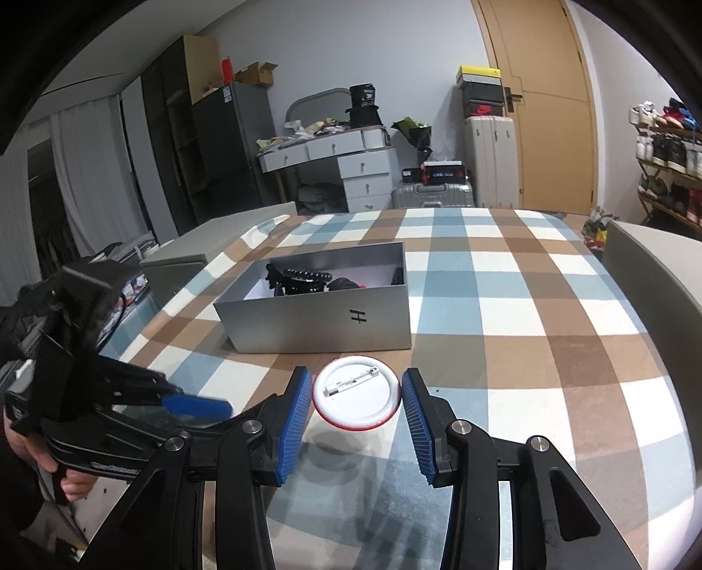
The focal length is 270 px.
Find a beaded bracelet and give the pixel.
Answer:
[307,276]

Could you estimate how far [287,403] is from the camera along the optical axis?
9.0 centimetres

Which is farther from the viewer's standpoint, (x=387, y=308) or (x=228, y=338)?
(x=228, y=338)

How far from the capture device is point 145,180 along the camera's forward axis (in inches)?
81.44

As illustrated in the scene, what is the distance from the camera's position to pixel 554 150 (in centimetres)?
144.7

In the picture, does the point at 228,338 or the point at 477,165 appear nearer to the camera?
the point at 228,338

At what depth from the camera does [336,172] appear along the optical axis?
2.035 meters

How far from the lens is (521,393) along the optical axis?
168 mm

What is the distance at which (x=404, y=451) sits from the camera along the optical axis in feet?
0.505

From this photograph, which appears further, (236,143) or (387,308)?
(236,143)

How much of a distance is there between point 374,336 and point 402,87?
215.9 cm

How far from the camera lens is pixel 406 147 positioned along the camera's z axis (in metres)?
1.783

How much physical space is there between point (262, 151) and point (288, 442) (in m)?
2.173

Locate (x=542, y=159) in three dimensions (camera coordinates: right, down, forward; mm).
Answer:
(1457, -1142, 1537)

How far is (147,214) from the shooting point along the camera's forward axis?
90.70 inches

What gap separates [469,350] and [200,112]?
2506mm

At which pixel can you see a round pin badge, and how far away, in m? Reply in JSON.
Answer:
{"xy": [356, 398], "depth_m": 0.120}

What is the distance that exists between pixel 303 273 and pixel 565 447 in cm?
28.1

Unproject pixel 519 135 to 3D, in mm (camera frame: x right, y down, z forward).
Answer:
(1234, -1299, 1499)
